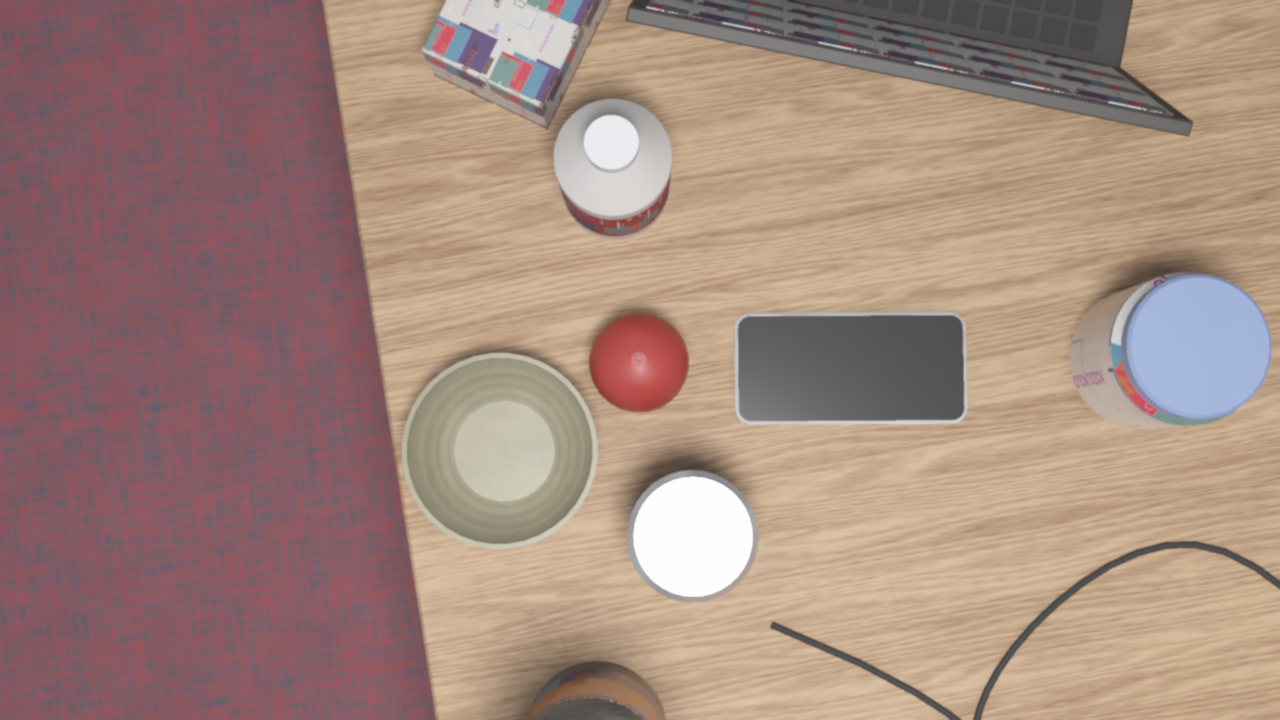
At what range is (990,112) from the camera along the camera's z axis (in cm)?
99.8

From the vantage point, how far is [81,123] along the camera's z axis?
1.641 m

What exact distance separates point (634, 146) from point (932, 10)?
253mm

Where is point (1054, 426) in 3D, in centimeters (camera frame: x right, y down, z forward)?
(26.2, 4.2, 98.4)

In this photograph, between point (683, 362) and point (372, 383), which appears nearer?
point (683, 362)

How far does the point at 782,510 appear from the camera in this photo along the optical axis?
3.219ft

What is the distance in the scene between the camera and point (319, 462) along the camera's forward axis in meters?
1.616

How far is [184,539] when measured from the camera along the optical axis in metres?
1.611

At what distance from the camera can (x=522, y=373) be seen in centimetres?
96.6

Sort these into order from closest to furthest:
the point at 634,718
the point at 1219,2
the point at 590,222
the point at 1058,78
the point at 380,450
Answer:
the point at 634,718 < the point at 1058,78 < the point at 590,222 < the point at 1219,2 < the point at 380,450

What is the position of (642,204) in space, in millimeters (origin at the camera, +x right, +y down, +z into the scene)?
(1, -89, 896)

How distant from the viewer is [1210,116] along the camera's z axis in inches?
39.28

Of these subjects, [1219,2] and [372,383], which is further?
[372,383]

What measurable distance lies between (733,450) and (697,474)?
112 millimetres

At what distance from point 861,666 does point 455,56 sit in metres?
0.450

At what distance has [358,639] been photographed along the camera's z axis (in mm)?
1604

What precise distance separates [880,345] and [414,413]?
293 mm

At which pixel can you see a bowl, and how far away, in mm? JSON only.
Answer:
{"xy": [499, 451], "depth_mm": 980}
